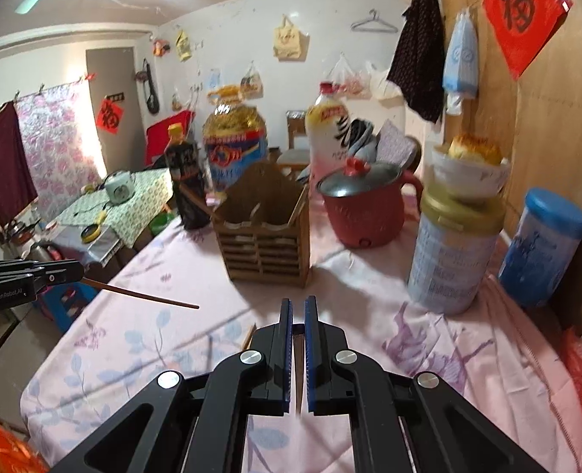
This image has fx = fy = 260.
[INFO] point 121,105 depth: 229.0 centimeters.
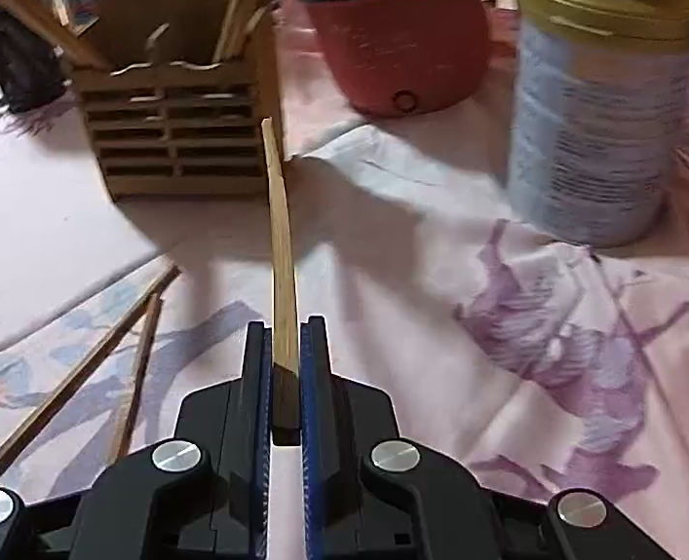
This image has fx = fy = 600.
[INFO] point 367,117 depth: 52.9 centimeters.
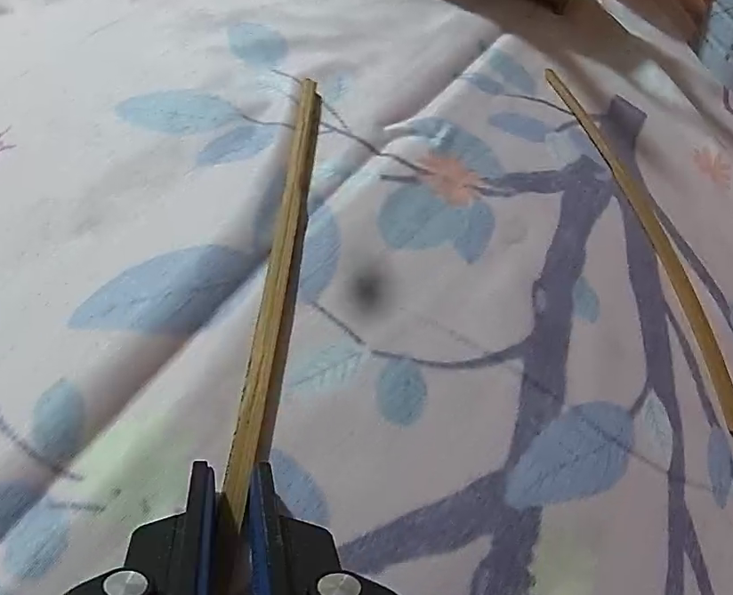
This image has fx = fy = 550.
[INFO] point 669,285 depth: 20.9 centimeters.
